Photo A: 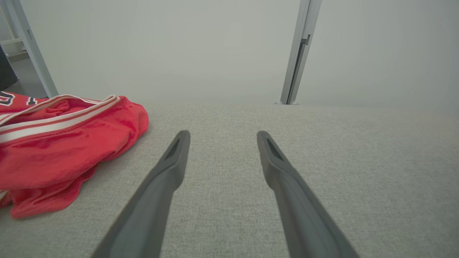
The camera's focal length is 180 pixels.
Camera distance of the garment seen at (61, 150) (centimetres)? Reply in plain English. Measured from the camera, the garment seen at (61, 150) is 19.4 cm away.
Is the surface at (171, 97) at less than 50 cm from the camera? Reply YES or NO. NO
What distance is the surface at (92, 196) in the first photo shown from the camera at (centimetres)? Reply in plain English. Seen from the camera, the surface at (92, 196) in the first photo shown lies at a depth of 20.4 cm.
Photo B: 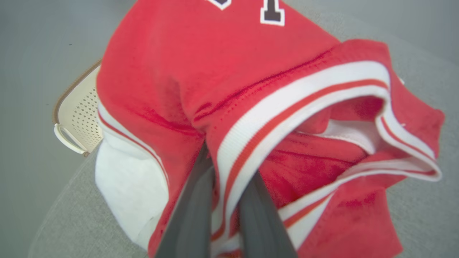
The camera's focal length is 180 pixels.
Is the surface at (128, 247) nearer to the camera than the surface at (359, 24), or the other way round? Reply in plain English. Between the surface at (359, 24) and the surface at (128, 247), the one that comes first in depth is the surface at (128, 247).
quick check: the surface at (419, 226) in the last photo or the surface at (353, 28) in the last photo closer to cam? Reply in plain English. Of the surface at (419, 226) in the last photo and the surface at (353, 28) in the last photo, nearest the camera position is the surface at (419, 226) in the last photo.
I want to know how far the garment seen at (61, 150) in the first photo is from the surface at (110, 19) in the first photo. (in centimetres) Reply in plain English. The straight-line distance between the garment seen at (61, 150) in the first photo and the surface at (110, 19) in the first photo is 59.6 cm.
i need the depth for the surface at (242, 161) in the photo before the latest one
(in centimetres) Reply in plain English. The range from the camera to the surface at (242, 161) in the photo before the latest one is 25.2 cm.
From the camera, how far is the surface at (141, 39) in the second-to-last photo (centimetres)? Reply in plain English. The surface at (141, 39) in the second-to-last photo appears at a camera distance of 62.5 cm.
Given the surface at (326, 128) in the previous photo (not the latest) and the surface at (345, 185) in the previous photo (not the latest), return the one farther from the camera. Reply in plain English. Of the surface at (326, 128) in the previous photo (not the latest) and the surface at (345, 185) in the previous photo (not the latest), the one farther from the camera is the surface at (326, 128) in the previous photo (not the latest).
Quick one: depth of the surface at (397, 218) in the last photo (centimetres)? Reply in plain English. The surface at (397, 218) in the last photo sits 13.7 cm from the camera.
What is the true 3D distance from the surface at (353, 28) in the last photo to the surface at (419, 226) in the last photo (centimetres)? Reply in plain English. The real-world distance between the surface at (353, 28) in the last photo and the surface at (419, 226) in the last photo is approximately 24.4 cm.
